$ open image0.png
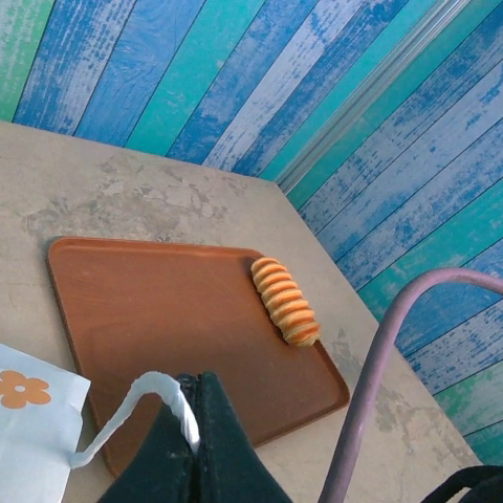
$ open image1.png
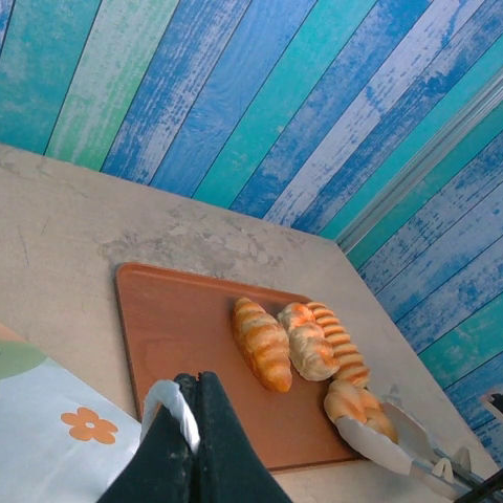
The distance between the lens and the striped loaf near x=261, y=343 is 506mm.
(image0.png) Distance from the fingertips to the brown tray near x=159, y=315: 375mm.
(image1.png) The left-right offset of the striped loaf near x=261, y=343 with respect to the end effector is 83mm right.
